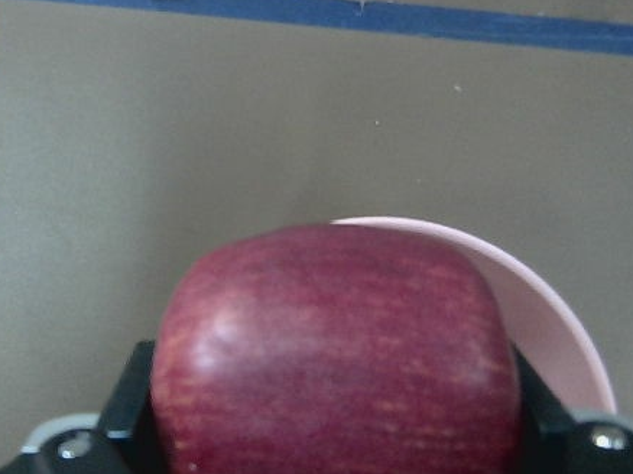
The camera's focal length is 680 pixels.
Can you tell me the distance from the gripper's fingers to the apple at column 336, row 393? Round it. 0.05m
